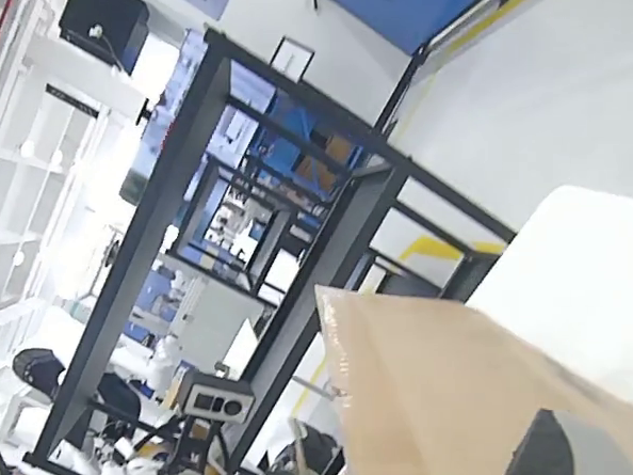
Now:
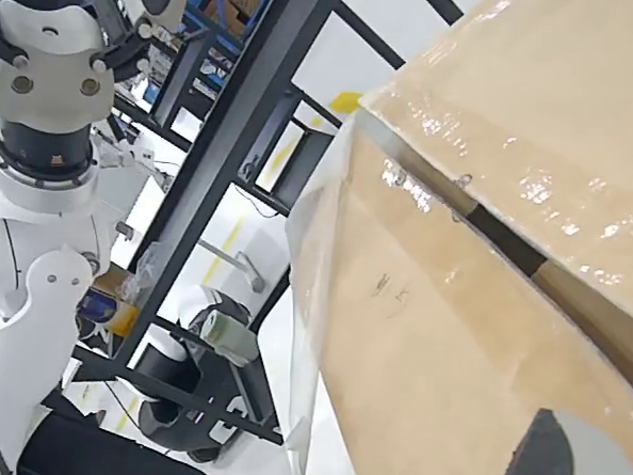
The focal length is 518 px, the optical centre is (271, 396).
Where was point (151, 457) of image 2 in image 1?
out of view
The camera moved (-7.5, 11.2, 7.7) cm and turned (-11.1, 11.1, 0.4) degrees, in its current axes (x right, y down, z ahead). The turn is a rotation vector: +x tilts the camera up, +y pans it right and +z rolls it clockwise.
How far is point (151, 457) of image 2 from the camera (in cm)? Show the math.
Match in image 1: out of view, so can't triangulate
Depth ≈ 104.1 cm
